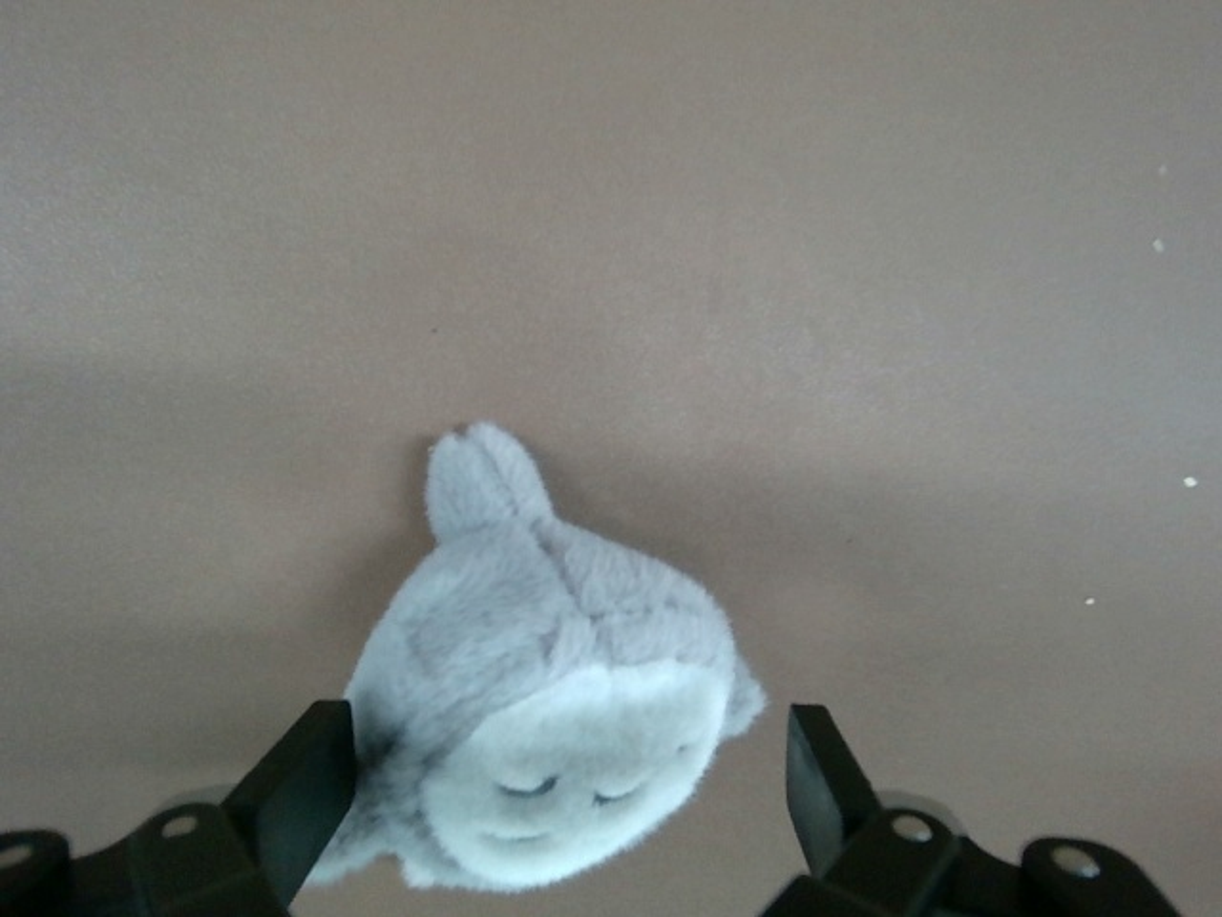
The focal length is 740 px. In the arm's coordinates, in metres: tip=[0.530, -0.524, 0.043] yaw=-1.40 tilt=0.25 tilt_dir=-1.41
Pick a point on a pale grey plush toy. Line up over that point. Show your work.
Pale grey plush toy: at (548, 688)
Where the gripper would land: (570, 746)
Offset right in the picture ≈ -0.008 m
Offset up in the picture ≈ 0.023 m
Picture right, in the arm's axes = (cos(yaw), sin(yaw)) = (cos(-1.40), sin(-1.40)) = (0.170, -0.985)
Picture up, in the arm's axes = (-sin(yaw), cos(yaw)) = (0.985, 0.170)
Move = offset right × picture right + offset up × picture up = -0.008 × (0.170, -0.985) + 0.023 × (0.985, 0.170) = (0.021, 0.012) m
New position = tip + move = (0.530, -0.524) + (0.021, 0.012) = (0.551, -0.512) m
Length of the move = √(0.021² + 0.012²) = 0.024 m
Lined up before the move (within 0.02 m)? 0.024 ≥ 0.02, so no
